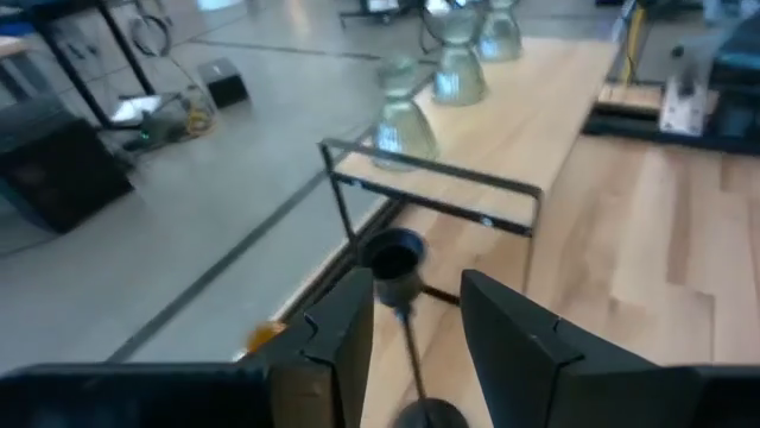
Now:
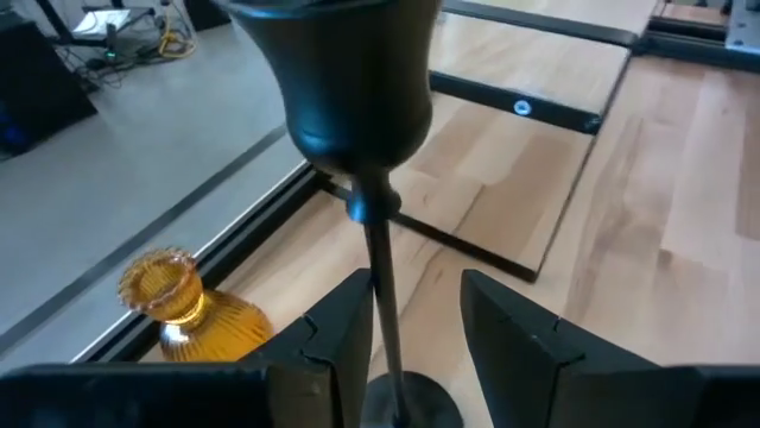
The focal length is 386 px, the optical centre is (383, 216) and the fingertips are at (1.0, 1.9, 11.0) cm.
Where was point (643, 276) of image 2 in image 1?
[598, 318]
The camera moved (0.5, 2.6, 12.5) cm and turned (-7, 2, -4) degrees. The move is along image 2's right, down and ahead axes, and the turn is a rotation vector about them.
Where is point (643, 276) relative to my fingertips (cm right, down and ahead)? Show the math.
Match in image 1: (598, 318)
Lens distortion: small
Corrected for the turn = (598, 318) rotated by (7, -2, 4) degrees = (570, 281)
Parallax in x = 570 − 643 = -73 px
Pixels from centre = 570 − 383 = 187 px
Depth = (focal length × move right − pixels from centre × move ahead) ÷ parallax = (386 × 0.5 − 187 × 12.5) ÷ (-73) = (193 − 2337.5) ÷ (-73) = -2144.5 ÷ (-73) = 29.4 cm
Right of the camera ≈ 20.0 cm
Down from the camera ≈ 4.6 cm
From the fingertips = (right, down, depth) − fingertips = (20.0, 4.6, 29.4) − (1.0, 1.9, 11.0) = (19.0, 2.7, 18.4) cm
Is that point where the fingertips would close? no
